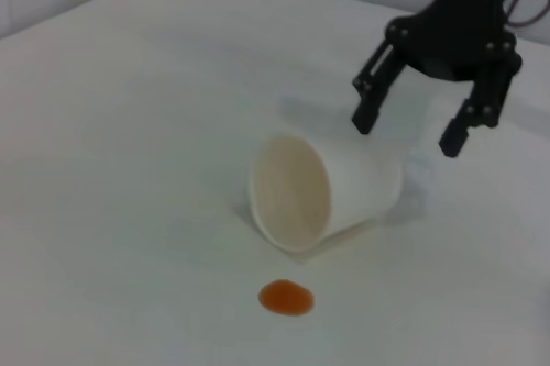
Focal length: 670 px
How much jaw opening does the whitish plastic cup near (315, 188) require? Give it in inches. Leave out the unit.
2.4
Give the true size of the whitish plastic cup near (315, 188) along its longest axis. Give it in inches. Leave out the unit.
3.8
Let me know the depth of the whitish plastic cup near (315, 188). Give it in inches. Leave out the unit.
16.4
